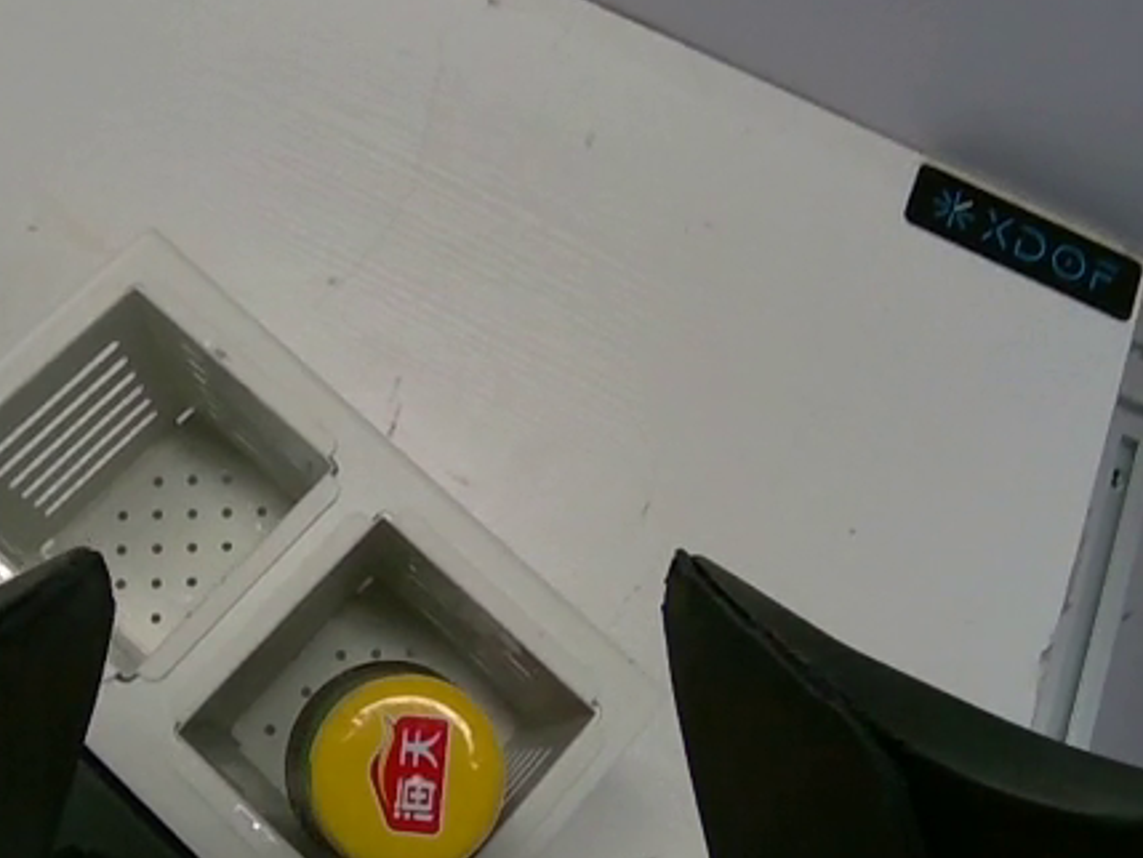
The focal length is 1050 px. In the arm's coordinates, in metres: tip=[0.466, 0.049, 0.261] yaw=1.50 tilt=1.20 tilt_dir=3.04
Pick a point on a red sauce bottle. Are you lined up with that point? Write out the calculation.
Red sauce bottle: at (398, 776)
Going straight down, the gripper lands at: (350, 715)
Error right in the picture ≈ 0.005 m
Error up in the picture ≈ -0.027 m
Picture right, in the arm's axes = (cos(yaw), sin(yaw)) = (cos(1.50), sin(1.50)) = (0.071, 0.997)
Picture up, in the arm's axes = (-sin(yaw), cos(yaw)) = (-0.997, 0.071)
Move = error right × picture right + error up × picture up = 0.005 × (0.071, 0.997) + (-0.027) × (-0.997, 0.071) = (0.027, 0.003) m
New position = tip + move = (0.466, 0.049) + (0.027, 0.003) = (0.493, 0.052) m
Distance to move = √(0.027² + 0.003²) = 0.027 m
Lined up (within 0.02 m)? 0.027 ≥ 0.02, so no
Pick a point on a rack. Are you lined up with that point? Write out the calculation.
Rack: at (150, 299)
Going straight down, the gripper lands at: (350, 715)
Error right in the picture ≈ -0.060 m
Error up in the picture ≈ 0.097 m
Picture right, in the arm's axes = (cos(yaw), sin(yaw)) = (cos(1.50), sin(1.50)) = (0.071, 0.997)
Picture up, in the arm's axes = (-sin(yaw), cos(yaw)) = (-0.997, 0.071)
Move = error right × picture right + error up × picture up = -0.060 × (0.071, 0.997) + 0.097 × (-0.997, 0.071) = (-0.101, -0.053) m
New position = tip + move = (0.466, 0.049) + (-0.101, -0.053) = (0.365, -0.004) m
Distance to move = √((-0.101)² + (-0.053)²) = 0.114 m
Lined up (within 0.02 m)? 0.114 ≥ 0.02, so no
